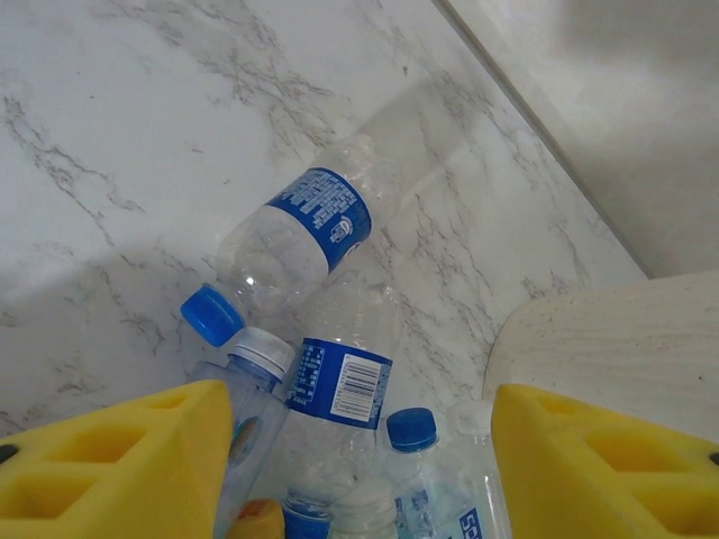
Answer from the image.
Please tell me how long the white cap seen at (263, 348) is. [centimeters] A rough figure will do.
3
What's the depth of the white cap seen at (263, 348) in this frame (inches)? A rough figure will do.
9
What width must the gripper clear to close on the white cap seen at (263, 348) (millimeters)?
16
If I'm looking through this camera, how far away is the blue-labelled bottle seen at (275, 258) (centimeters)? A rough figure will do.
24
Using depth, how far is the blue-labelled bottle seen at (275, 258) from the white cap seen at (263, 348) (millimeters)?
48
